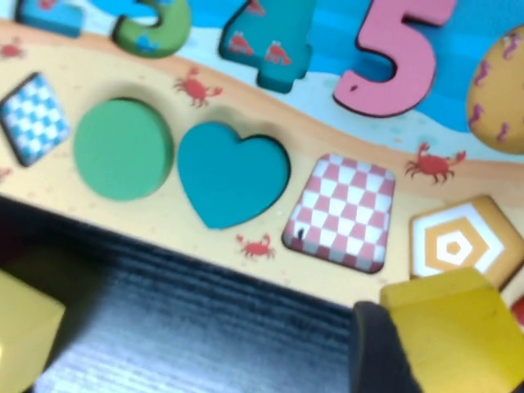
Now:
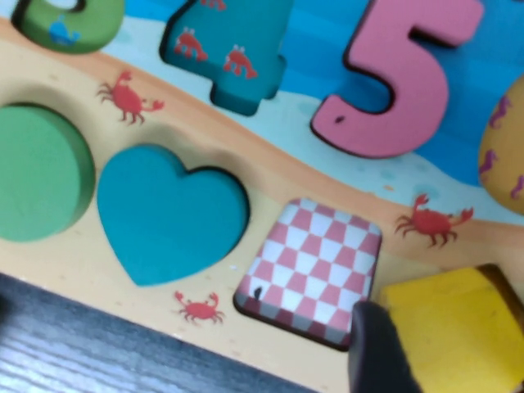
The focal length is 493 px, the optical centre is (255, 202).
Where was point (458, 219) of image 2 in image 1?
[454, 161]
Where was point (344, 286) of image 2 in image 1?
[368, 224]
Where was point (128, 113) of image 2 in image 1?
[196, 99]
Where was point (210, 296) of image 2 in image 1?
[263, 237]
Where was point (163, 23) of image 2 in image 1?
[220, 29]
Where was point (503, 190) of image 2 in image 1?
[491, 135]
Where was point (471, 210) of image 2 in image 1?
[463, 152]
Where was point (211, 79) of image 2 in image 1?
[257, 68]
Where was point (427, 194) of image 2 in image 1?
[428, 142]
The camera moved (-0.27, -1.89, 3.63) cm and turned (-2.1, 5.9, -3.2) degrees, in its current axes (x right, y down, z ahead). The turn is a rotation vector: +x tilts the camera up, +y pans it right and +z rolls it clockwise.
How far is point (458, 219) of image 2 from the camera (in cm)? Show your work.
Match in image 1: (454, 161)
Lens distortion: small
With the camera's turn undone = (454, 161) rotated by (2.1, -5.9, 3.2) degrees = (400, 154)
Parallax in y = 154 - 219 = -65 px
Pixels from centre = 154 - 202 = -48 px
Depth = (focal length · move down - pixels from centre · move ahead) / parallax = (493 · (-1.89) - (-48) · 3.63) / (-65) = (-931.77 - (-174.24)) / (-65) = -757.53 / (-65) = 11.7 cm
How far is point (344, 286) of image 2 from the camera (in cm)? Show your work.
Match in image 1: (368, 224)
Lens distortion: small
With the camera's turn undone = (368, 224) rotated by (2.1, -5.9, 3.2) degrees = (315, 210)
Parallax in y = 210 - 286 = -76 px
Pixels from centre = 210 - 202 = 8 px
Depth = (focal length · move down - pixels from centre · move ahead) / parallax = (493 · (-1.89) - 8 · 3.63) / (-76) = (-931.77 - 29.04) / (-76) = -960.81 / (-76) = 12.6 cm
